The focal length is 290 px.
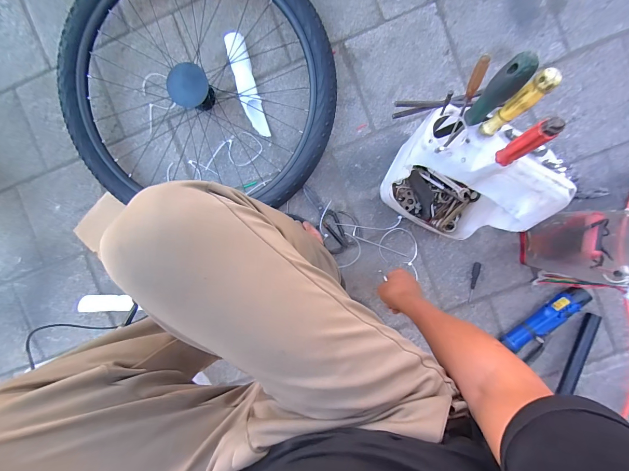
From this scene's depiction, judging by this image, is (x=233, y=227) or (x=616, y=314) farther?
(x=616, y=314)

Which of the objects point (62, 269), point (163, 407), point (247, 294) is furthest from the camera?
point (62, 269)

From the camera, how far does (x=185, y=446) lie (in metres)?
0.371

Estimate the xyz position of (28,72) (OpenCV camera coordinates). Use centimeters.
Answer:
(-91.6, -52.3, 92.9)

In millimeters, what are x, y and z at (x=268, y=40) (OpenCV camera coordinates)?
(-127, -533, 793)

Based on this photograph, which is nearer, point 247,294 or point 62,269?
point 247,294

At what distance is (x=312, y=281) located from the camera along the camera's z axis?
0.981 ft

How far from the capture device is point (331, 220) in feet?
2.489

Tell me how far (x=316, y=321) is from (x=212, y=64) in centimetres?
82.4

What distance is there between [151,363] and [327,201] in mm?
516

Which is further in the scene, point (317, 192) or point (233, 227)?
point (317, 192)

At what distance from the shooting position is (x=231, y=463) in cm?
30.4

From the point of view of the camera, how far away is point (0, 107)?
891 mm

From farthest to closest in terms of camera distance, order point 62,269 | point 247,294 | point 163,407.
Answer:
point 62,269 → point 163,407 → point 247,294

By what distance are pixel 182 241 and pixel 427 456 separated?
0.293m

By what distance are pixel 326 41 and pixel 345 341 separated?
2.342 ft

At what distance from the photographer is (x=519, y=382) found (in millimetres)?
286

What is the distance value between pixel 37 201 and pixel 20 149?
18.5cm

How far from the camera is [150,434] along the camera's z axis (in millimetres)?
360

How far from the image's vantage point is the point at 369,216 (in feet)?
2.485

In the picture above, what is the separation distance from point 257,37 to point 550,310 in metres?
1.036

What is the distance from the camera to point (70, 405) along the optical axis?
32.7 centimetres

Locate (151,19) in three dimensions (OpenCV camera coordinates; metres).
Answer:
(-0.460, -0.607, 0.816)
